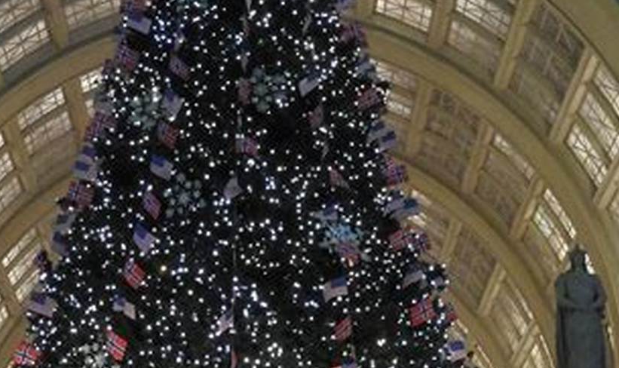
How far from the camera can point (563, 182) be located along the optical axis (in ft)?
149

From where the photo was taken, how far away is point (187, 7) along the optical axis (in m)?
19.2

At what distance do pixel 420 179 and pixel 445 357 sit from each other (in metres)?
35.5

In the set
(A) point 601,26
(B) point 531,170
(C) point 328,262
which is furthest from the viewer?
(B) point 531,170

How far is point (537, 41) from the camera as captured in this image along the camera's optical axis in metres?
44.2

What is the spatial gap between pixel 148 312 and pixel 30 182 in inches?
1402

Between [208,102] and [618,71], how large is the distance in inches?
771

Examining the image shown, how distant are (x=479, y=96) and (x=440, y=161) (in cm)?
779

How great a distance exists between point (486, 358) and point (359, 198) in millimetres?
44998

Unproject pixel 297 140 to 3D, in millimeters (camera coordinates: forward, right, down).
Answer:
(18742, -118, -425)

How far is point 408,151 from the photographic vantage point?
5489 centimetres

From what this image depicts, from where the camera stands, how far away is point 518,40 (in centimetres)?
4471

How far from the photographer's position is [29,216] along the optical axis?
5315cm

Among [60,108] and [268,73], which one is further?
[60,108]

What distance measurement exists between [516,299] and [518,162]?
8.95 meters

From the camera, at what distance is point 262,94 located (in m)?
18.7

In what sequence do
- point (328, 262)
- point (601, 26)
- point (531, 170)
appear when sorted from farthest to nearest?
1. point (531, 170)
2. point (601, 26)
3. point (328, 262)

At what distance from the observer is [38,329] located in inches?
747

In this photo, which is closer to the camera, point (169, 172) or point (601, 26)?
point (169, 172)

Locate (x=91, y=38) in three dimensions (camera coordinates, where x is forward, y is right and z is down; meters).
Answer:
(47.12, -5.39, -3.61)

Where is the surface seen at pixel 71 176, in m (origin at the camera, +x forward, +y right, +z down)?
(53.90, -6.74, -0.22)

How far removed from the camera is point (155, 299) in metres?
18.3
